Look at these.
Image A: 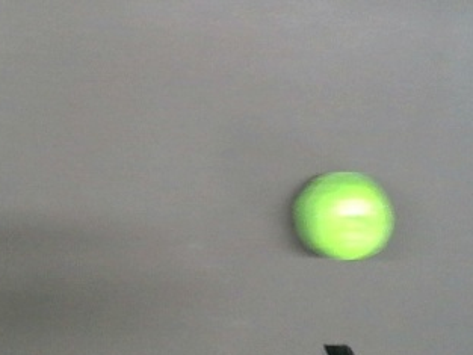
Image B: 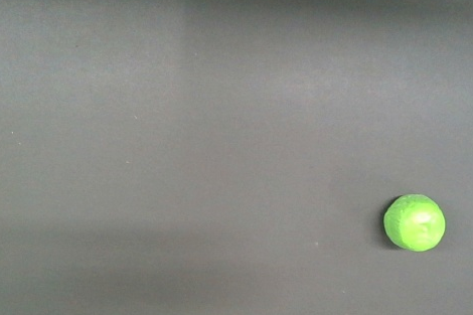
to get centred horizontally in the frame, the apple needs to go left.
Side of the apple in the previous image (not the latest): right.
